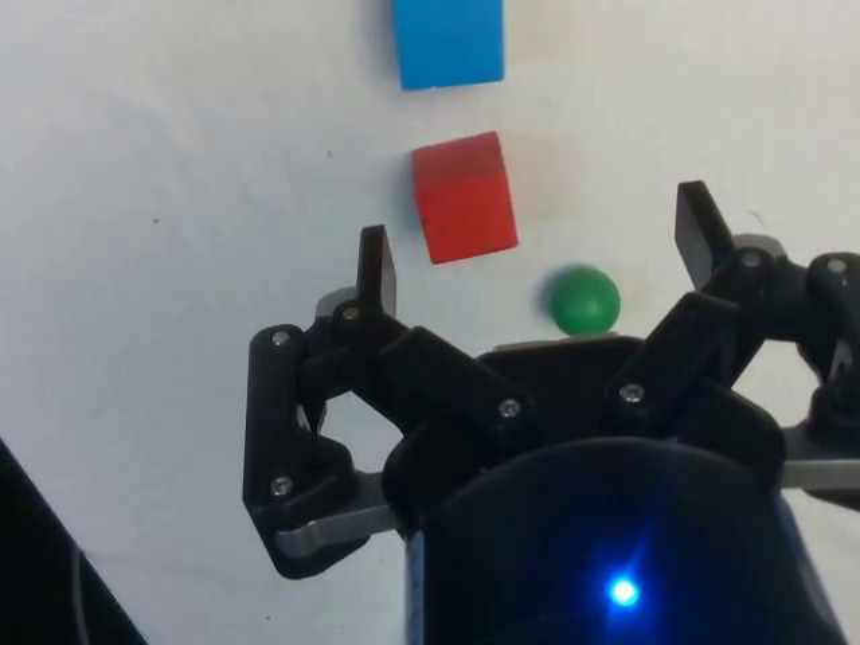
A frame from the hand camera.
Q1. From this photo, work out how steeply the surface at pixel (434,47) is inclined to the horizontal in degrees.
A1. 1°.

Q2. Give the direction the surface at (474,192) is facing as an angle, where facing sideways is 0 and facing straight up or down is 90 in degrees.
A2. 90°.

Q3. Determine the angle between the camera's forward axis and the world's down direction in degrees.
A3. 37°.

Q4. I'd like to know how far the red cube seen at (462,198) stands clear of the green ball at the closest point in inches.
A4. 2.3 inches.

